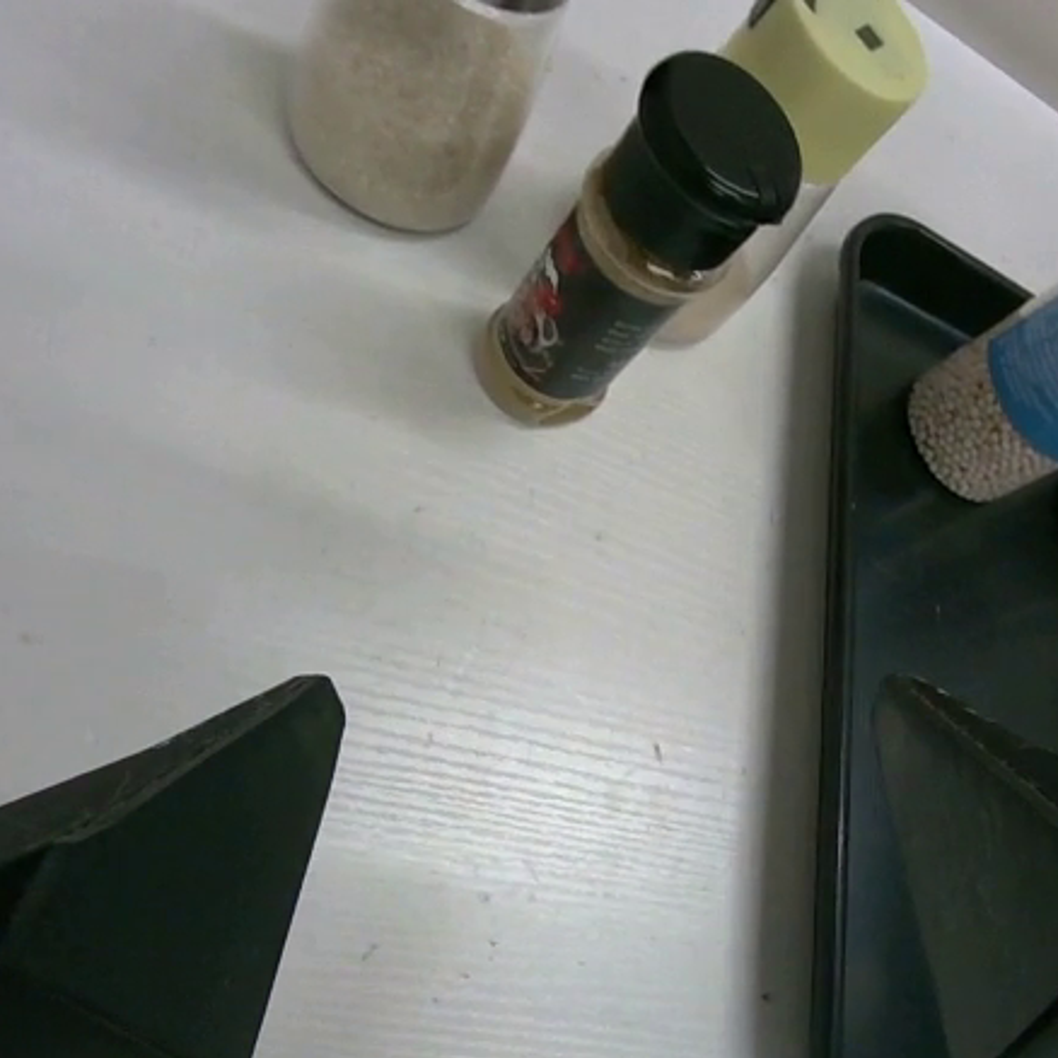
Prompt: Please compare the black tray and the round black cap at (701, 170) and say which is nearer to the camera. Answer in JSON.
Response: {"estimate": "round black cap"}

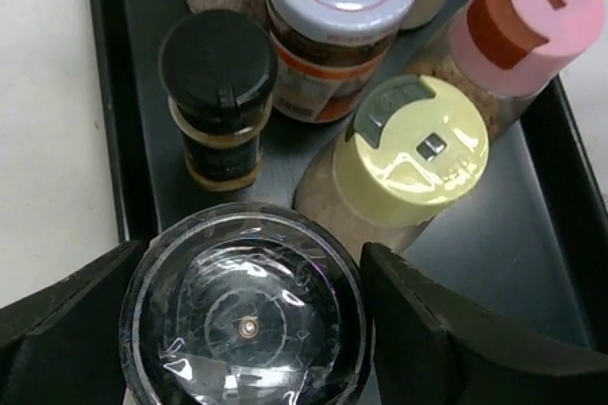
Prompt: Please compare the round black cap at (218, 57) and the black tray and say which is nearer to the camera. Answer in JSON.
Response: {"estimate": "round black cap"}

